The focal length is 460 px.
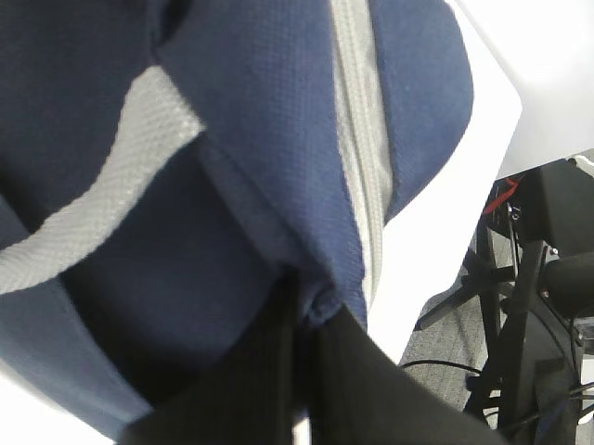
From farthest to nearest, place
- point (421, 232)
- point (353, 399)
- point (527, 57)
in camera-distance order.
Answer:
point (527, 57) → point (421, 232) → point (353, 399)

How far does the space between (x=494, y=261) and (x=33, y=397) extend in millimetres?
1376

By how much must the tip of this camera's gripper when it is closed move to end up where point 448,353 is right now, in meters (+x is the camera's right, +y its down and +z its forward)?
(0.472, 0.429, 1.319)

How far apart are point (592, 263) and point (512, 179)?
720 millimetres

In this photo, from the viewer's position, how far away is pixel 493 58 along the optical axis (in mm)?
683

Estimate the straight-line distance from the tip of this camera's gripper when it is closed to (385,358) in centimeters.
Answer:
4.2

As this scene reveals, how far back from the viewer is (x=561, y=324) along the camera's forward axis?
0.533m

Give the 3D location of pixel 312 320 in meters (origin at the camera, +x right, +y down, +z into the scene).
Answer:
(0.003, 0.024, 0.096)

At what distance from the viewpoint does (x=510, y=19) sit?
25.94 inches

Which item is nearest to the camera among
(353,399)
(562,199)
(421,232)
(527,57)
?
(353,399)

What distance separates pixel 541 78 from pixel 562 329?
1.217 ft

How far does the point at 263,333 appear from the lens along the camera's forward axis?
88 mm

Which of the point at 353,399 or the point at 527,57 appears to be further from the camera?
the point at 527,57

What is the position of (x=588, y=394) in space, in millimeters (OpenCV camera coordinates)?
(324, 209, 511)

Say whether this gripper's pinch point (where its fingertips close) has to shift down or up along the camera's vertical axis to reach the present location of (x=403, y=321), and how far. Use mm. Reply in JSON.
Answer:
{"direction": "down", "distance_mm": 74}

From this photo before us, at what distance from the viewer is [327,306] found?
0.328 ft

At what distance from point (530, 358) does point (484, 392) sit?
71 millimetres

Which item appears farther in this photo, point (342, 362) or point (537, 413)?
point (537, 413)

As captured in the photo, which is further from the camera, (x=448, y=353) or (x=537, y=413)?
(x=448, y=353)

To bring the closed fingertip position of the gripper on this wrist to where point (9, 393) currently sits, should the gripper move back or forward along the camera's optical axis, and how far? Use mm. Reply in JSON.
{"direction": "forward", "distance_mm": 120}

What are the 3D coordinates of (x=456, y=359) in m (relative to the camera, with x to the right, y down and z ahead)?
(0.502, 0.482, 1.453)

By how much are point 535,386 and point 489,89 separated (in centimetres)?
38.9

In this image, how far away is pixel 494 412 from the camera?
53.4cm

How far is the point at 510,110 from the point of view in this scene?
2.187ft

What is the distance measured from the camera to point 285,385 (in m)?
0.070

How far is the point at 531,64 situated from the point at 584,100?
92 millimetres

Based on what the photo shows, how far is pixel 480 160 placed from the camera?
58.0cm
